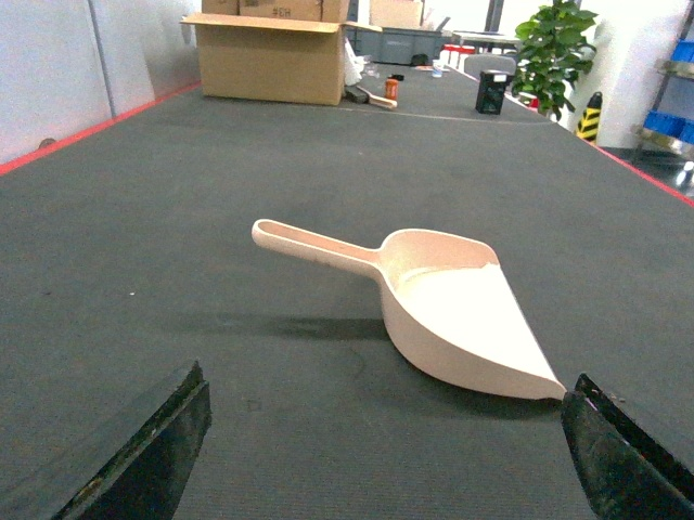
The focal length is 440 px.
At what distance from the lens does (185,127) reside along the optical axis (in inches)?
46.84

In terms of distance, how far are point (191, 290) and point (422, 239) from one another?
0.913 ft

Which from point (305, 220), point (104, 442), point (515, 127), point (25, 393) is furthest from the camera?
point (515, 127)

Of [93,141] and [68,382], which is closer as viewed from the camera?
[68,382]

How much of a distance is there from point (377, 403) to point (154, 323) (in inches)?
9.35

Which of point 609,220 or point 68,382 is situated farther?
point 609,220

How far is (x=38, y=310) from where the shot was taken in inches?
17.25

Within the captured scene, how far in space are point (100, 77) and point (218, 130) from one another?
0.978 feet

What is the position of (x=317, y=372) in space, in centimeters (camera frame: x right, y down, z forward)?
(-3.6, 9.4, 38.5)

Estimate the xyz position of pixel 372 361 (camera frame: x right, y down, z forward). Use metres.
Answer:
(0.013, 0.087, 0.399)

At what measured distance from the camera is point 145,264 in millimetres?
529

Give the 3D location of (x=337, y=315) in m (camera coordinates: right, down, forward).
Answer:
(-0.021, 0.052, 0.456)

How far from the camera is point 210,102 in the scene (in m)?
1.515

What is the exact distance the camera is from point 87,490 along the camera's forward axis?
2.49 inches

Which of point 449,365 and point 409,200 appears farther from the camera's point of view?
point 409,200

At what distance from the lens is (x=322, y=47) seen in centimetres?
137.6

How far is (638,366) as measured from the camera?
408mm

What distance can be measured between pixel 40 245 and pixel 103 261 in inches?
4.14

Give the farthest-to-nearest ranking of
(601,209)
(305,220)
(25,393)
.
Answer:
(601,209) > (305,220) > (25,393)

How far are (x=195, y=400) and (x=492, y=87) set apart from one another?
1633 mm

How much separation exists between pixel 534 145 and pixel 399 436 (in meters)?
1.026

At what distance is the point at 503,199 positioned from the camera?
0.798m

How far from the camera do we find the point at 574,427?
0.322 feet
